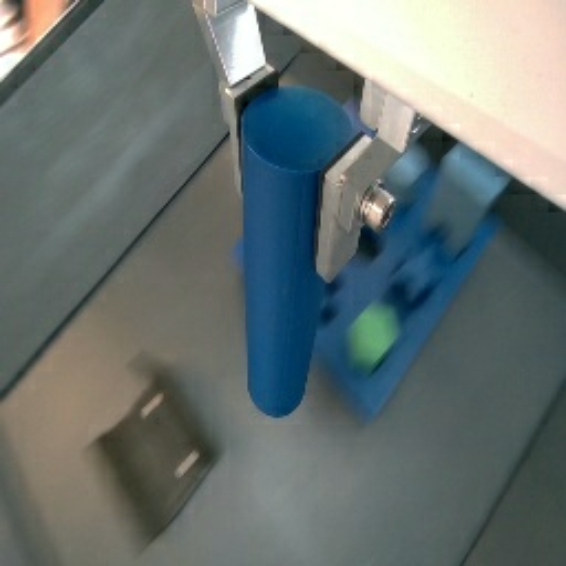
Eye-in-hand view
What's the distance from my viewpoint to the spot at (80, 122)?
A: 47.5 cm
B: 28.4 cm
-> A
How far back from the lens is the spot at (423, 211)?
A: 42.4 cm
B: 82.1 cm
C: 21.9 cm
D: 158.9 cm
-> A
How far away does the spot at (483, 332) sit from the point where this was shot?
A: 42.3 cm
B: 92.5 cm
-> A
I want to know how far the spot at (531, 250) is from the camera.
A: 108.4 cm
B: 27.1 cm
C: 43.0 cm
D: 68.3 cm
-> C
Could you work out the distance between the spot at (483, 332) and the spot at (113, 215)?
A: 51.8 cm
B: 102.9 cm
C: 26.0 cm
-> A
Which is nearer to the camera, would you say: the spot at (392, 502) or the spot at (299, 189)?
A: the spot at (299, 189)
B: the spot at (392, 502)
-> A
What is the distance between the spot at (392, 502) and the spot at (299, 189), measured point to point?
A: 18.6 cm
B: 36.8 cm
-> B
In this picture, how far from the camera is the spot at (113, 215)?
A: 188.1 cm
B: 97.8 cm
C: 361.8 cm
D: 50.8 cm
-> D
